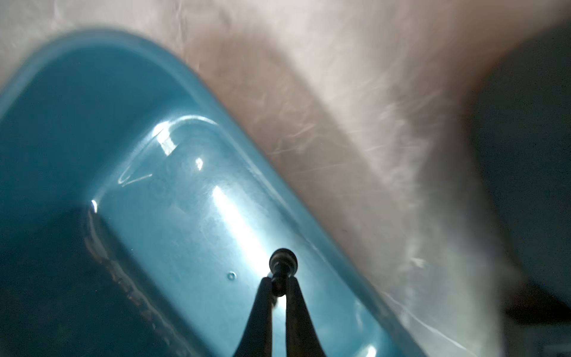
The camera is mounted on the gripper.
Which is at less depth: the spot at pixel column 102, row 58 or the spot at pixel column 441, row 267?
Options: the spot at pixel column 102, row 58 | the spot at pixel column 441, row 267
the spot at pixel column 102, row 58
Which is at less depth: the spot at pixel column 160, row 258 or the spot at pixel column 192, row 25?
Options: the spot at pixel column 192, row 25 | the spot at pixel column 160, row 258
the spot at pixel column 192, row 25
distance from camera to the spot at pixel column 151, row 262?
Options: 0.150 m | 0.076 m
0.150 m
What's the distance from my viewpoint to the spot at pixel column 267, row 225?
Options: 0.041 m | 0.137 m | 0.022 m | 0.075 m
0.137 m
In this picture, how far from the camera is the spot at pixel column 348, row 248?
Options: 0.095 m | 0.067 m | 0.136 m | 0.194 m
0.136 m
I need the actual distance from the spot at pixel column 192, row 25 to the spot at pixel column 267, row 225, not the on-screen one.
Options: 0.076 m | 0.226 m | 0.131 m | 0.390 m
0.131 m
